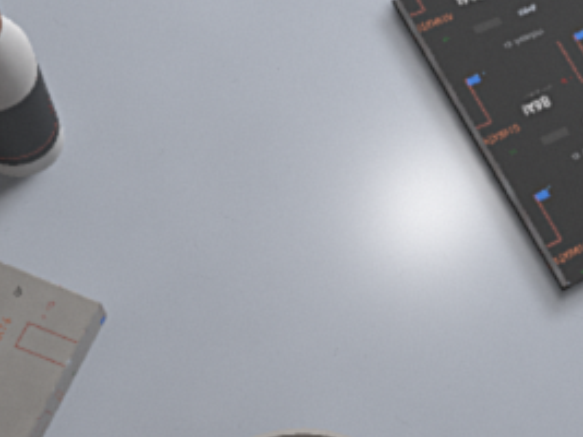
Tell me how far into the scene the spot at pixel (182,239) sits, measured from the camera.
approximately 50 centimeters

distance from the book at (568,101) to the spot at pixel (40,372)?
approximately 34 centimeters

Say the depth of the book at (568,101).
approximately 54 centimeters

need distance the spot at pixel (564,36) to the spot at pixel (53,355)
approximately 36 centimeters

What's the depth to the spot at pixel (564,36)?
approximately 55 centimeters

Between the spot at pixel (474,267) and the spot at pixel (442,1), how far is it?
approximately 17 centimeters

